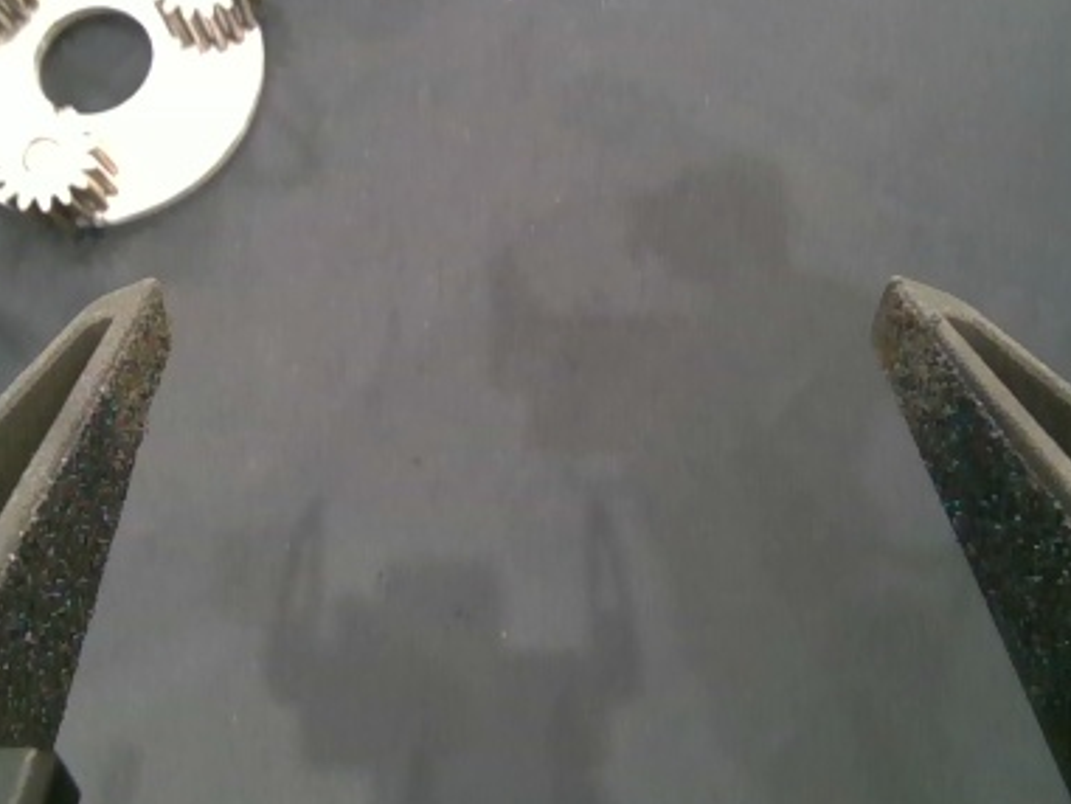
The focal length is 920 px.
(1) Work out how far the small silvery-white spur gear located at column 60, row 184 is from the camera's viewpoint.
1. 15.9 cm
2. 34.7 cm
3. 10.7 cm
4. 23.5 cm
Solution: 2
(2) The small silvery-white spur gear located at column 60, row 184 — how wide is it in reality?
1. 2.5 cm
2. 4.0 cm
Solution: 2
